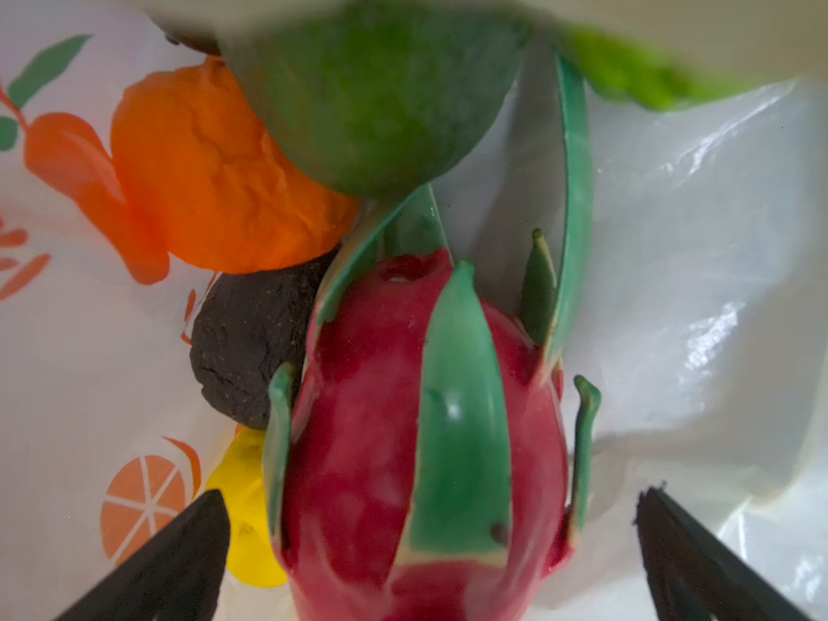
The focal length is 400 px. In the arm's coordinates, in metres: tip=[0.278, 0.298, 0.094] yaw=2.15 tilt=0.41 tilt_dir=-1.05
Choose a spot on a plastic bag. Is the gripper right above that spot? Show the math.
Plastic bag: at (798, 347)
Where the gripper would land: (431, 509)
Gap right in the picture ≈ 0.089 m
Gap up in the picture ≈ 0.014 m
Picture right, in the arm's axes = (cos(yaw), sin(yaw)) = (cos(2.15), sin(2.15)) = (-0.547, 0.837)
Picture up, in the arm's axes = (-sin(yaw), cos(yaw)) = (-0.837, -0.547)
Move = gap right × picture right + gap up × picture up = 0.089 × (-0.547, 0.837) + 0.014 × (-0.837, -0.547) = (-0.060, 0.067) m
Goal = tip + move = (0.278, 0.298) + (-0.060, 0.067) = (0.218, 0.365) m
Distance to move = √((-0.060)² + 0.067²) = 0.090 m
Lined up (within 0.02 m)? 0.090 ≥ 0.02, so no
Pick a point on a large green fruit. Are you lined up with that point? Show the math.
Large green fruit: at (376, 84)
Where the gripper would land: (431, 509)
Gap right in the picture ≈ -0.011 m
Gap up in the picture ≈ 0.085 m
Picture right, in the arm's axes = (cos(yaw), sin(yaw)) = (cos(2.15), sin(2.15)) = (-0.547, 0.837)
Picture up, in the arm's axes = (-sin(yaw), cos(yaw)) = (-0.837, -0.547)
Move = gap right × picture right + gap up × picture up = -0.011 × (-0.547, 0.837) + 0.085 × (-0.837, -0.547) = (-0.065, -0.056) m
Goal = tip + move = (0.278, 0.298) + (-0.065, -0.056) = (0.213, 0.242) m
Distance to move = √((-0.065)² + (-0.056)²) = 0.086 m
Lined up (within 0.02 m)? 0.086 ≥ 0.02, so no
